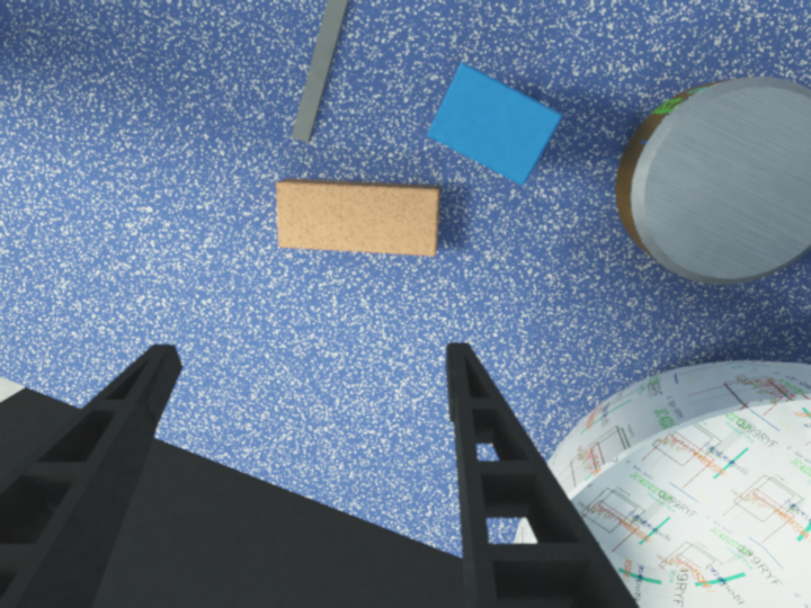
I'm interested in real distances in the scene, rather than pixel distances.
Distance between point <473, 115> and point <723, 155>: 11.3 cm
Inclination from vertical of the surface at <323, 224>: 90°
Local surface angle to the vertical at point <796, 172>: 90°
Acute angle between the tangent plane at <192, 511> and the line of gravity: 0°
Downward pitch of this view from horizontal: 70°
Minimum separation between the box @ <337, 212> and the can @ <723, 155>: 8.2 cm
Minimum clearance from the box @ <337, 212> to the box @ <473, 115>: 2.2 cm
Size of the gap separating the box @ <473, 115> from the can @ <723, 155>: 4.4 cm
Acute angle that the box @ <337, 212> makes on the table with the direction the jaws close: 2°
